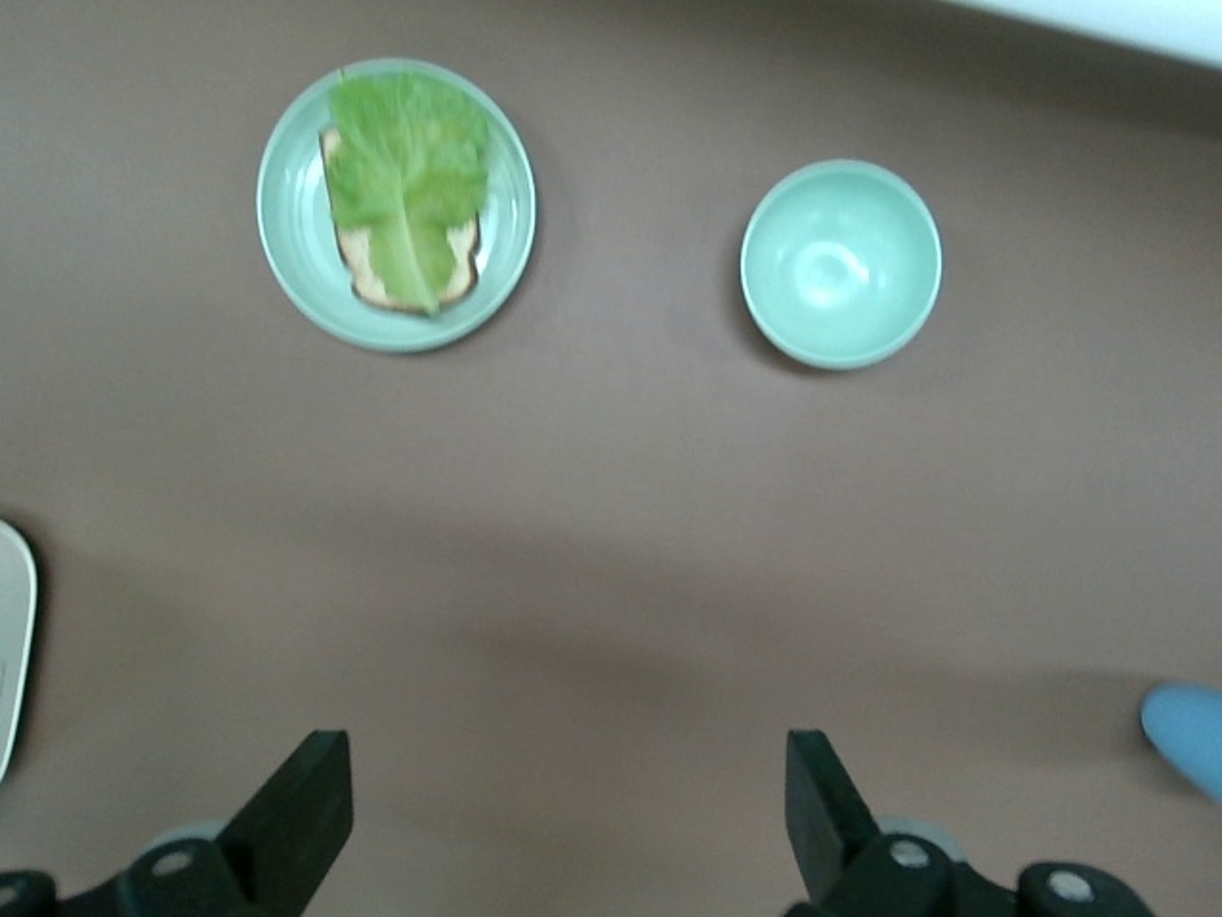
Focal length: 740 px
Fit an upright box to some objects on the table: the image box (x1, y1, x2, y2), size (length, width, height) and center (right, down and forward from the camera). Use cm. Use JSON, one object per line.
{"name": "mint green plate", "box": [741, 160, 941, 371], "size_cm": [13.4, 13.1, 4.5], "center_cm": [15.8, -13.3, 52.5]}
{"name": "mint green plate", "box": [256, 59, 537, 352], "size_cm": [20.3, 19.8, 2.1], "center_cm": [-15.4, -18.1, 54.0]}

